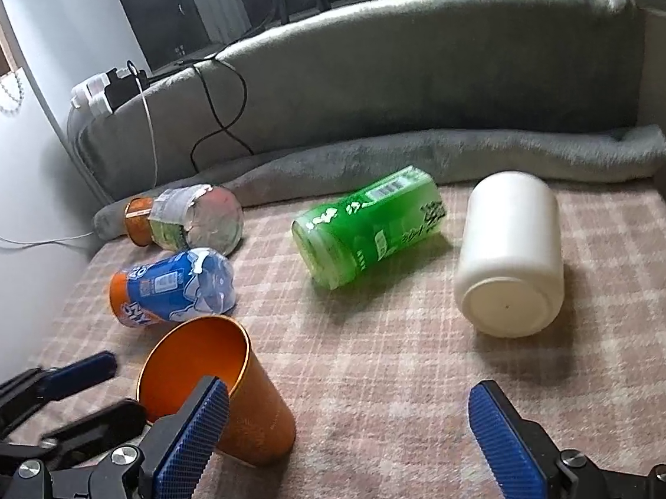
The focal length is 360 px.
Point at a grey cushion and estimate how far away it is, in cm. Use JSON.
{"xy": [402, 85], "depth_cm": 34.5}
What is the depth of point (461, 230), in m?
0.313
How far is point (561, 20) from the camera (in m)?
0.238
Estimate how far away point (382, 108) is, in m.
0.371
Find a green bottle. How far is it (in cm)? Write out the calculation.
Position in the image: (373, 226)
Opposite edges: (302, 258), (440, 196)
Span in pixels = sqrt((440 - 302)^2 + (258 - 196)^2) = 151 px
True span: about 12.3 cm
Depth = focal length * true span / span in pixels = 360 * 12.3 / 151 = 29.3 cm
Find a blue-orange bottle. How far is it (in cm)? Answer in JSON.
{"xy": [172, 291], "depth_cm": 28.4}
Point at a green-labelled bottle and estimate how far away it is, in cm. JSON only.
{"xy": [184, 220], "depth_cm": 33.3}
